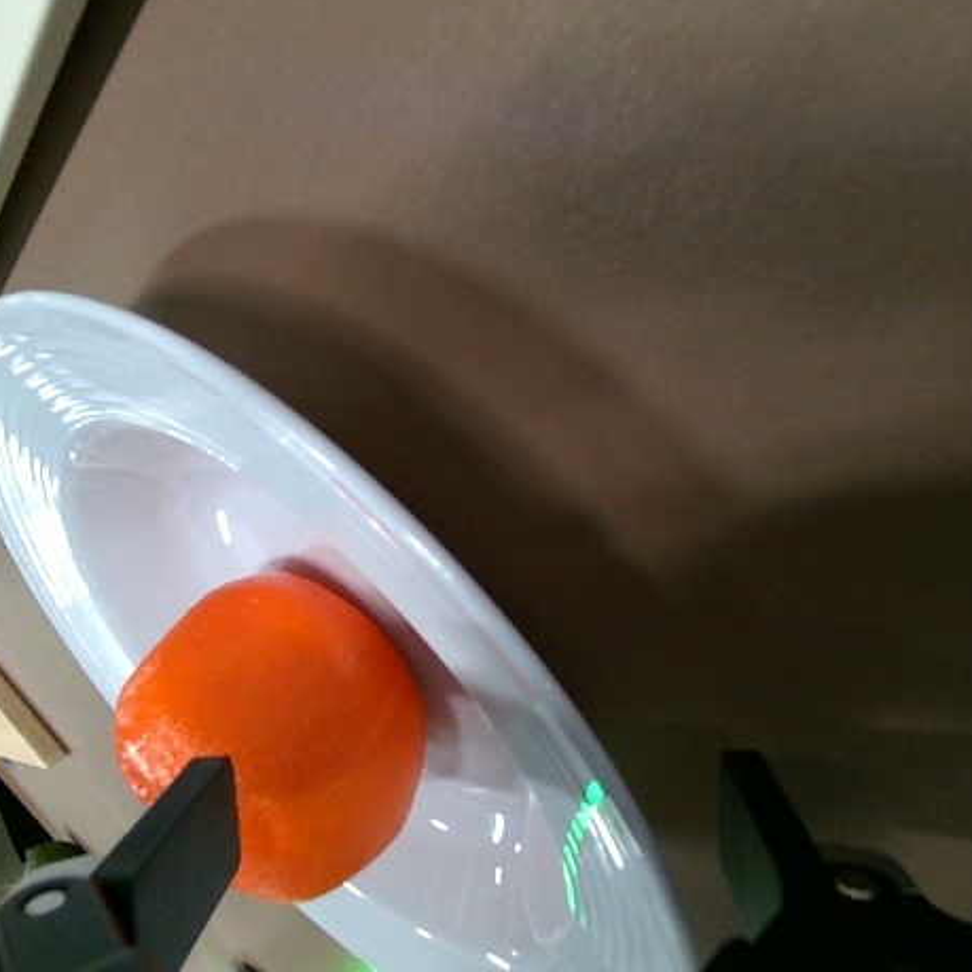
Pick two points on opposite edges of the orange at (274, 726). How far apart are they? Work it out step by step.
Actual span: about 7.0 cm
Edges: (172, 631), (392, 836)
Span in the image = sqrt((392 - 172)^2 + (836 - 631)^2) = 301 px
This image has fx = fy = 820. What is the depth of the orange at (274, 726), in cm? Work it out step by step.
Depth = focal length * actual span / span in the image = 820 * 7.0 / 301 = 19.1 cm
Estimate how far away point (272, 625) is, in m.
0.184
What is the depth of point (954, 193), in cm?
8.5
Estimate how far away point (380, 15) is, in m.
0.114
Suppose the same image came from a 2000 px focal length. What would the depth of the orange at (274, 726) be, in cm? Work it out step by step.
Depth = focal length * actual span / span in the image = 2000 * 7.0 / 301 = 46.5 cm
